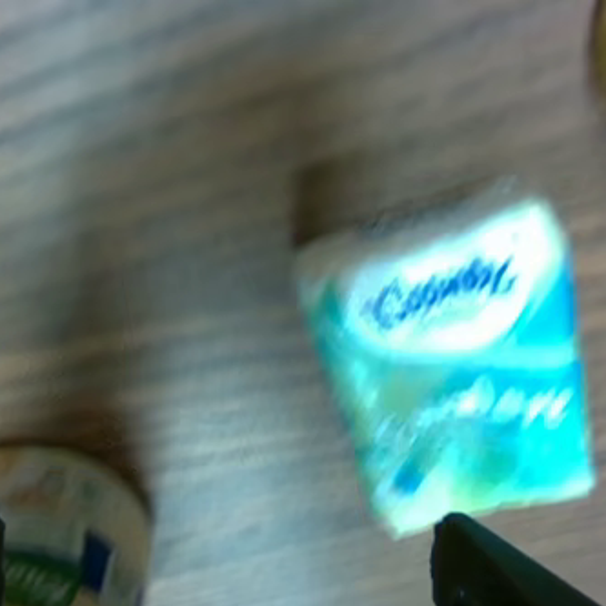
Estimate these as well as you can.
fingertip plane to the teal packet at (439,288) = 1.5 in.
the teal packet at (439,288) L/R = Right.
